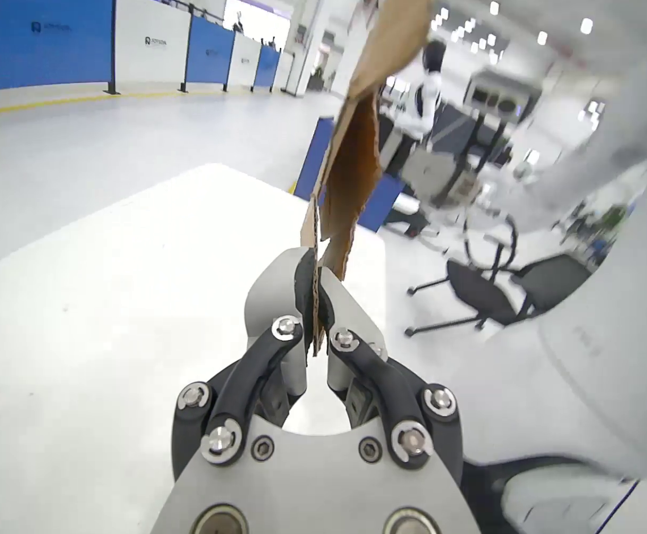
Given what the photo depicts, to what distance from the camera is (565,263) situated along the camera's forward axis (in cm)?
145.3

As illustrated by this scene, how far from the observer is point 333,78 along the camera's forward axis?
236.91 inches

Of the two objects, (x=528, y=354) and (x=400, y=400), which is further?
(x=528, y=354)

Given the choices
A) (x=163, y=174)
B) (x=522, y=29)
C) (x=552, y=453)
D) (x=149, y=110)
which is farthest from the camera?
(x=522, y=29)

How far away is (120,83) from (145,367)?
13.752 ft

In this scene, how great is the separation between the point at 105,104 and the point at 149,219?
10.678 ft

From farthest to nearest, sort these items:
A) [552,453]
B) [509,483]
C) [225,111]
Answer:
1. [225,111]
2. [509,483]
3. [552,453]

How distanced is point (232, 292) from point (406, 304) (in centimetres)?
159.1

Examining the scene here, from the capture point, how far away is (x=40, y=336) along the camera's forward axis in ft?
0.86

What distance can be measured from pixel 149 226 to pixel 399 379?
0.54 metres

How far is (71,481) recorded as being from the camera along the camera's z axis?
18.9cm

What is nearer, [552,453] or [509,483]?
[552,453]

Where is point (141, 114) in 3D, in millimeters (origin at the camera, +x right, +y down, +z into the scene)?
(-2014, -1691, 2656)

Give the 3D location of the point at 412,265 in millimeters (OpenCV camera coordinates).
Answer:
(803, -9, 2311)

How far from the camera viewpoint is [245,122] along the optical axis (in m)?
3.94

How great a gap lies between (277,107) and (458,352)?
5.92 meters

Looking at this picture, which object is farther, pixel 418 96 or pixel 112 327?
pixel 418 96

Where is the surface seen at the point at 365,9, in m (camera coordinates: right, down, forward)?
(0.896, -5.470, 5.185)

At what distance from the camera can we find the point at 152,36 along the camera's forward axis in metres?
2.98

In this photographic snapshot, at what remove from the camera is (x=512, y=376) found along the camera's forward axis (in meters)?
0.34

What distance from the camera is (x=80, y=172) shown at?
1589 mm

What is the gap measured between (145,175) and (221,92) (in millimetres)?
3987

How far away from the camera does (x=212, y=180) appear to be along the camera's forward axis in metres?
0.69
